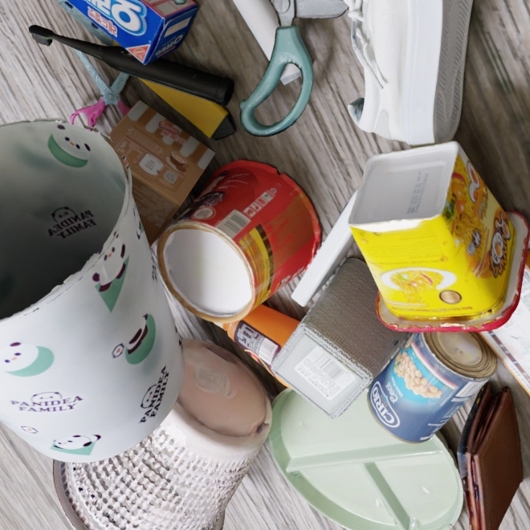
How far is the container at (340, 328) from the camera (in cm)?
68.7
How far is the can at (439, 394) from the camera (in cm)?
67.9
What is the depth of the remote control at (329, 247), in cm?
66.9
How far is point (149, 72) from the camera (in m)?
0.684
